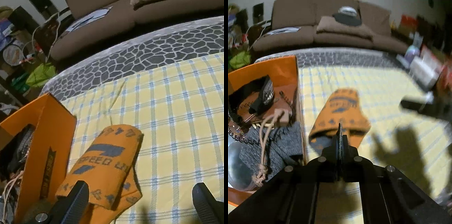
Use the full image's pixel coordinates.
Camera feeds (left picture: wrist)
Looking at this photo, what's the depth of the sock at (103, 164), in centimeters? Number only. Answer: 22.2
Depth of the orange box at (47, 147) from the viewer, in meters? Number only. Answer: 0.272
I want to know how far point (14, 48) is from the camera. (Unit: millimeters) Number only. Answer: 1406
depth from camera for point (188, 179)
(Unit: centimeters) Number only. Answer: 18.4
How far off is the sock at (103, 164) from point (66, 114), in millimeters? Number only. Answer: 164
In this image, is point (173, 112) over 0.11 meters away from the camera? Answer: yes
